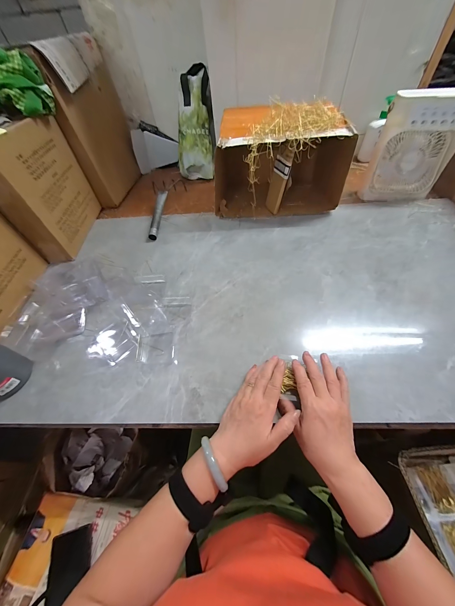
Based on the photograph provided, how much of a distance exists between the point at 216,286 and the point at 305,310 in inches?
7.97

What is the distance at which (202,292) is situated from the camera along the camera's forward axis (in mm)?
514

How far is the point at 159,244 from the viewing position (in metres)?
0.641

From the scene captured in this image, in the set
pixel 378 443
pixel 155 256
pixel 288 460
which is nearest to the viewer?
pixel 378 443

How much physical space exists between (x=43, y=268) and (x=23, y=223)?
11.6cm

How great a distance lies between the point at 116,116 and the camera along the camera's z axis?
0.782 meters

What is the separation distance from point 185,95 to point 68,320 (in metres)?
0.804

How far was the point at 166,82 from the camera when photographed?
0.806m

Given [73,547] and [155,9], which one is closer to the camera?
[73,547]

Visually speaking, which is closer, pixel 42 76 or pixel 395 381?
pixel 395 381

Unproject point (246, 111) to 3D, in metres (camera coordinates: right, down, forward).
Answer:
(0.053, -0.546, 0.636)

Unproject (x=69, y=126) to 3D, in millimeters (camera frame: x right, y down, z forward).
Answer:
(-433, -484, 609)

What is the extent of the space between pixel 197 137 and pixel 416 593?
3.560 feet

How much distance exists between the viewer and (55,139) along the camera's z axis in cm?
58.8

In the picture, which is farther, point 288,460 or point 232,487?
point 232,487

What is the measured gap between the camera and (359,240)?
586mm

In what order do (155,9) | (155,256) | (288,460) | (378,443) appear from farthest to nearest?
(155,9)
(155,256)
(288,460)
(378,443)

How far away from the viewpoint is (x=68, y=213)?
0.618 m

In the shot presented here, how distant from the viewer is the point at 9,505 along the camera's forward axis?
54.3 centimetres

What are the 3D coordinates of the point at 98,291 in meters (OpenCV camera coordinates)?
(-0.290, -0.025, 0.502)

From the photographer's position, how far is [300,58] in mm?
662

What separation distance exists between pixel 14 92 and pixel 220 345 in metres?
0.699

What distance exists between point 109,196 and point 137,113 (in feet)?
1.315
